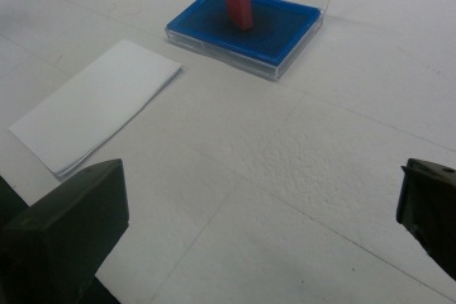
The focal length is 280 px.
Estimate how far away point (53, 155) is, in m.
0.234
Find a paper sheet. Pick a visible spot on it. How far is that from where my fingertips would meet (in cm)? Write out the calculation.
Where the fingertips would meet: pixel (258, 167), depth ≈ 11.2 cm
Paper sheet: pixel (67, 126), depth ≈ 25.0 cm
Ahead = object depth - fingertip depth = 25.0 - 11.2 = 13.8 cm
Right of the fingertips ≈ -16.3 cm
Down from the fingertips ≈ -3.0 cm
Total distance = sqrt(ahead^2 + right^2 + down^2) = sqrt(13.8^2 + (-16.3)^2 + (-3.0)^2) = 21.6 cm
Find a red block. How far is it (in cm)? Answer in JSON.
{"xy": [243, 22], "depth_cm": 25.8}
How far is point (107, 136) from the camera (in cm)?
23.7
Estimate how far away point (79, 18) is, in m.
0.350
